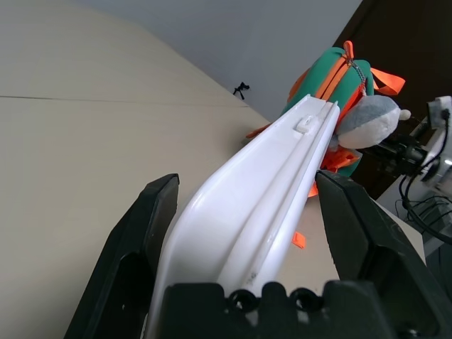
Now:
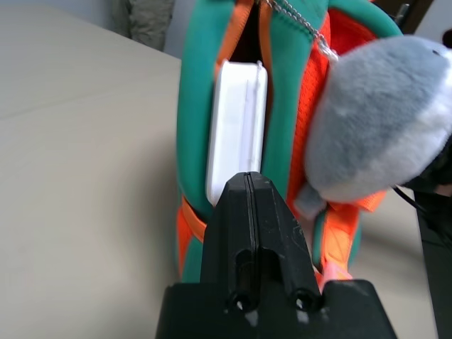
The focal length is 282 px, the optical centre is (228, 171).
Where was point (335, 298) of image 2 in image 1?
on the gripper
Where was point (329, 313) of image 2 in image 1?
on the gripper
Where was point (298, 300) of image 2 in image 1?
on the gripper
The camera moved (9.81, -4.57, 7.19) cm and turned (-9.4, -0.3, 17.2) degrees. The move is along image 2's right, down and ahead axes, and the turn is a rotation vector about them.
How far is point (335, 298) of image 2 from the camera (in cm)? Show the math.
In image 1: it moves with the camera, so can't triangulate
Depth ≈ 6.2 cm
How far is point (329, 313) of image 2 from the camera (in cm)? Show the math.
In image 1: it moves with the camera, so can't triangulate
Depth ≈ 5.9 cm
